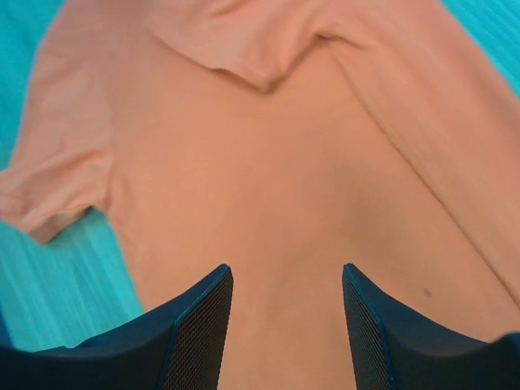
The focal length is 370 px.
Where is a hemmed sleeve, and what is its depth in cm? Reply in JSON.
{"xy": [57, 175], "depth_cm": 36.3}
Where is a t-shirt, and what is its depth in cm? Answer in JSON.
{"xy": [285, 141], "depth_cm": 30.5}
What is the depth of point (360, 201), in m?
0.28
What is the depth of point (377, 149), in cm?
28.2
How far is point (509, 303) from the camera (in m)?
0.25
